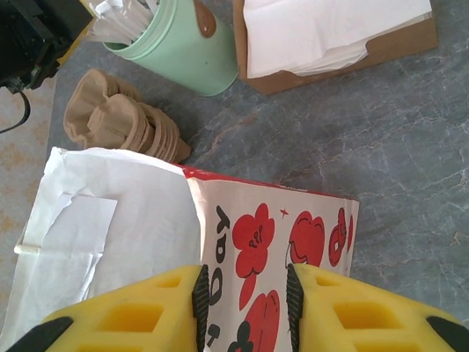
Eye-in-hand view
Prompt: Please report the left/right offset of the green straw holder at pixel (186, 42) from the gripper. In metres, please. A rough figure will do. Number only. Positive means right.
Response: -0.07

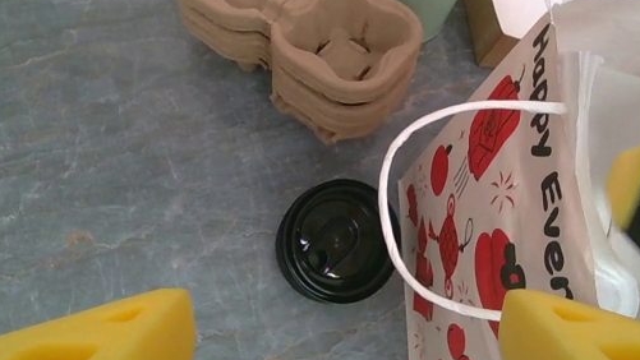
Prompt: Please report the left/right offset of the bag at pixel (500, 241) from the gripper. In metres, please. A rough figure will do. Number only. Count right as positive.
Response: 0.08

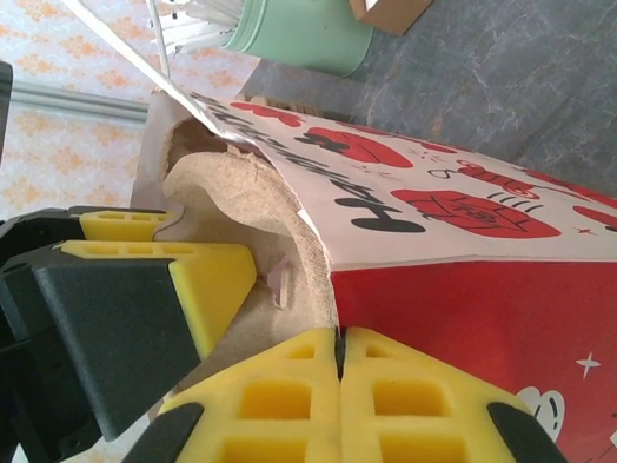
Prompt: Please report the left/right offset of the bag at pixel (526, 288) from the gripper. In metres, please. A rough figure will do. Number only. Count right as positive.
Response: 0.05

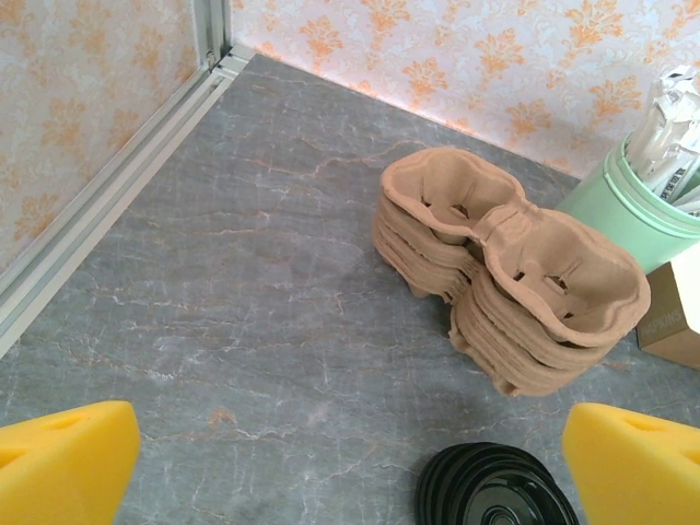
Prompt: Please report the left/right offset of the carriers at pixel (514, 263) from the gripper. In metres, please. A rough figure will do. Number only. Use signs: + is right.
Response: 0.13

